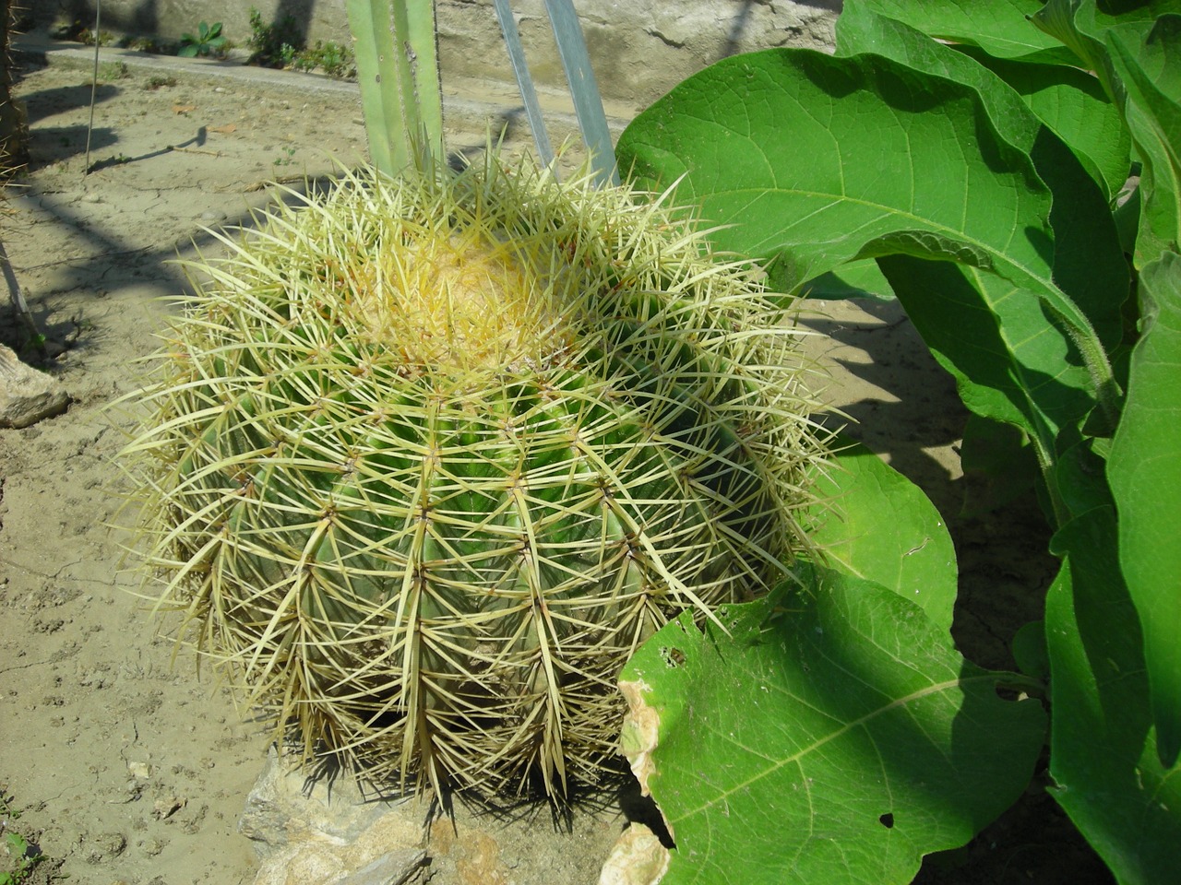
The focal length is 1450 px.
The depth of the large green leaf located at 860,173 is 89.2 cm.
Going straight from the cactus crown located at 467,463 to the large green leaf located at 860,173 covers 33.0 cm.
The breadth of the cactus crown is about 35.8 cm.
